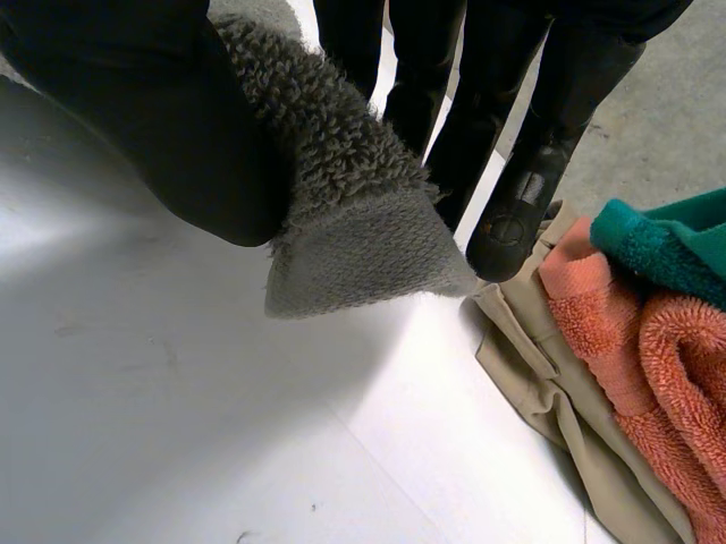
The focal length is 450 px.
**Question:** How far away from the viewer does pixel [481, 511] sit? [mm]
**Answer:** approximately 177 mm

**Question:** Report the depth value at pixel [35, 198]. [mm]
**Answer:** approximately 133 mm

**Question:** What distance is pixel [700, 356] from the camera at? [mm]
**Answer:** approximately 182 mm

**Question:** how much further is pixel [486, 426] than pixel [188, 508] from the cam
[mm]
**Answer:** approximately 101 mm

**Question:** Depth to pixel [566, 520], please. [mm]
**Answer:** approximately 210 mm

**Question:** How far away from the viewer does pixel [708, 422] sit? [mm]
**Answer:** approximately 178 mm

